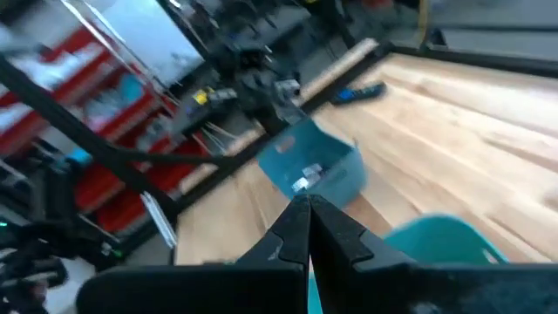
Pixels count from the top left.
depth from camera for the blue bin at (302, 147)
I need it in inches. Return JSON.
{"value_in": 24.0}
Could you tell me whether the blue bin at (302, 147) would fit into a gap 4 inches wide? Return JSON.
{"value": false}
